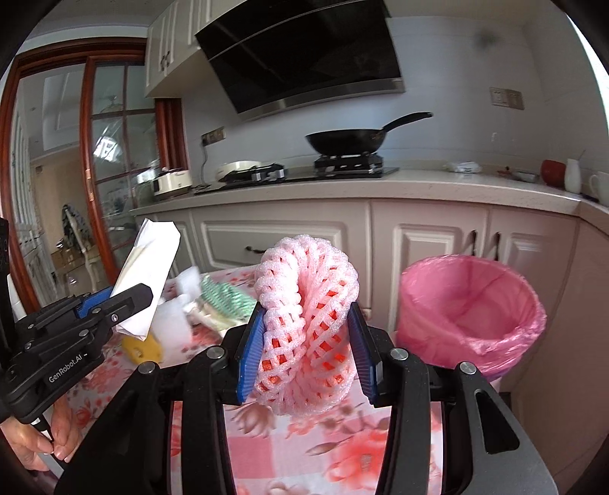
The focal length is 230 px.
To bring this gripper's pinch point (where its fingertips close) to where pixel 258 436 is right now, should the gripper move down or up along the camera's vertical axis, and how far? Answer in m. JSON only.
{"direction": "down", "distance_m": 0.166}

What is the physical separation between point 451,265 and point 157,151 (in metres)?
2.047

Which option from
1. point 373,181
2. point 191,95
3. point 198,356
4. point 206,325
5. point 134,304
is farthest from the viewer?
point 191,95

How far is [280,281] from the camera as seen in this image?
11.3cm

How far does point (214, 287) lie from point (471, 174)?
2.921 feet

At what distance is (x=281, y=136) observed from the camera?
1191mm

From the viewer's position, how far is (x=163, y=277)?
0.518ft

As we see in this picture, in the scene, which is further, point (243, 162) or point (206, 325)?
point (243, 162)

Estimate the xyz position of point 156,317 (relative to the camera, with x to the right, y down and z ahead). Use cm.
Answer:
(-24.6, 10.8, 31.8)

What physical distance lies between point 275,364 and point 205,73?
171.7 cm

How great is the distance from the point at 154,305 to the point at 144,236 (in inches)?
2.20

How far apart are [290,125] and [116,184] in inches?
52.15

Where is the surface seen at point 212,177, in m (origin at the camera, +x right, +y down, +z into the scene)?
(-0.685, -0.541, 1.558)

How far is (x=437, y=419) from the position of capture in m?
0.180

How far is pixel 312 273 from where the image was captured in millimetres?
116

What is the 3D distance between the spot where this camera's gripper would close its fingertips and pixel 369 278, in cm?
53.1

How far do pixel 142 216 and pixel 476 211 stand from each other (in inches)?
62.85

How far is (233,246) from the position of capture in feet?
2.791

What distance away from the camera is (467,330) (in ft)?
1.253

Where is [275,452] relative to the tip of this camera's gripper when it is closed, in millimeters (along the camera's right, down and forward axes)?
(-33, 172, 47)

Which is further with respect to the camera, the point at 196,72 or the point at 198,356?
the point at 196,72

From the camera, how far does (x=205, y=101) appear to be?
1.339 meters

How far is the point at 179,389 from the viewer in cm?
6.2

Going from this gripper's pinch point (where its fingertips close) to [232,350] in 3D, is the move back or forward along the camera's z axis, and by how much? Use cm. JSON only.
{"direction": "back", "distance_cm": 4.8}

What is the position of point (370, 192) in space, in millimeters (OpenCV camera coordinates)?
(147, -135, 510)

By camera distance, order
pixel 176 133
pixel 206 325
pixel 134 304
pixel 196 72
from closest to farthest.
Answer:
pixel 134 304 → pixel 206 325 → pixel 196 72 → pixel 176 133

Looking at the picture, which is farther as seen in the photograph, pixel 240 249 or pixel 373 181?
pixel 240 249
